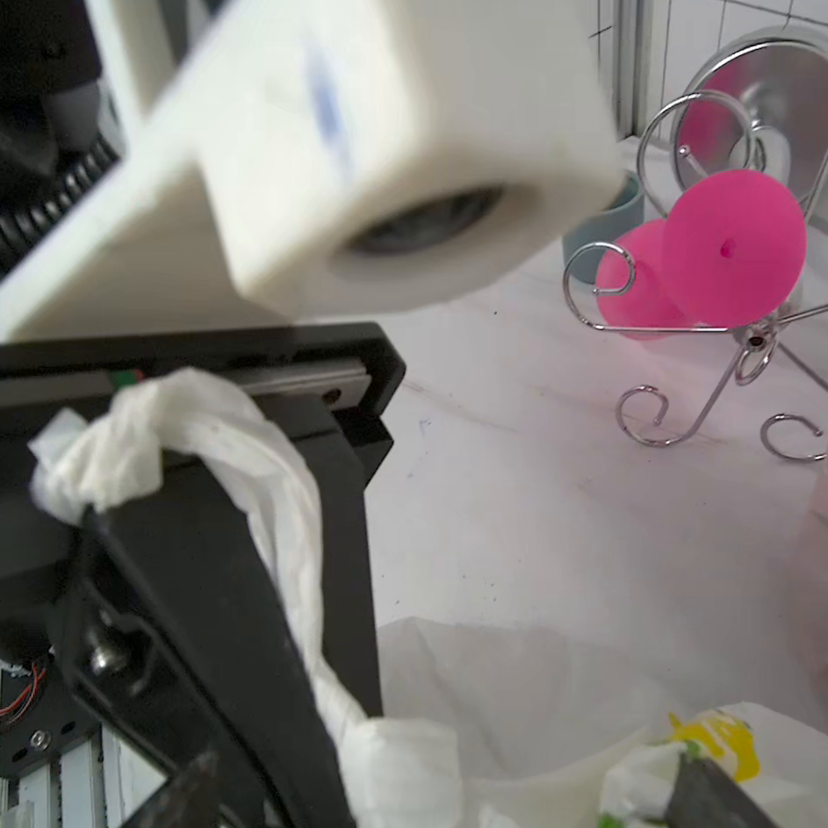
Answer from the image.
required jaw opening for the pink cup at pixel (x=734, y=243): 0.075 metres
